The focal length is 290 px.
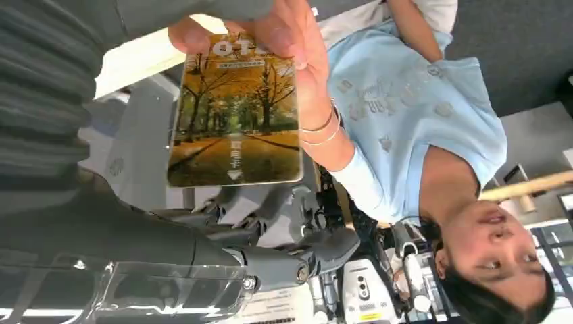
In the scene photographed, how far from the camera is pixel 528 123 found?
2.705 metres

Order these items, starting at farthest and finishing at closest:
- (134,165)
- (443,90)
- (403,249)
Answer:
(403,249) > (134,165) > (443,90)

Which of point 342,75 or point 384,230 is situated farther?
point 384,230

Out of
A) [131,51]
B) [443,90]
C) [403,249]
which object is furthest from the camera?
[403,249]

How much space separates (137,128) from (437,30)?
51.00 inches

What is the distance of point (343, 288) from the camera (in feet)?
5.615

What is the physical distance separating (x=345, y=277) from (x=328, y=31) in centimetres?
144.0

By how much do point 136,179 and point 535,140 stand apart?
3.223 meters

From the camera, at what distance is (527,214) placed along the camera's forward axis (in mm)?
2337

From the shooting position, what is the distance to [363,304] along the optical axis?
65.09 inches

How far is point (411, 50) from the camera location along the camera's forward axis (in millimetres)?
720

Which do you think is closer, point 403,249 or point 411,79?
point 411,79

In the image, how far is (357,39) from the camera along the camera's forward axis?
2.412 ft

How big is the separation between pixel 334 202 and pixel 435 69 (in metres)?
1.464

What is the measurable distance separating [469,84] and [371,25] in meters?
0.278

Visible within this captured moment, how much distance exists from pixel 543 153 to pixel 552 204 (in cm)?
50.3

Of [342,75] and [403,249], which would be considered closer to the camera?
[342,75]

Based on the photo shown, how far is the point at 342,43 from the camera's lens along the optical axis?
755 mm

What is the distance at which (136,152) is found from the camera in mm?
1336

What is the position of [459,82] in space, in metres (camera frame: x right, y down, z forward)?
(0.406, -0.193, 0.684)

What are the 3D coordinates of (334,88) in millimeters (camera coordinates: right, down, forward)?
(121, -194, 748)

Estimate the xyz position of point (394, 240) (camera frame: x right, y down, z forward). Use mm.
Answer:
(677, 483, 1839)

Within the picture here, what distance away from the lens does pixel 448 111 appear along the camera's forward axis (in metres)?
0.656
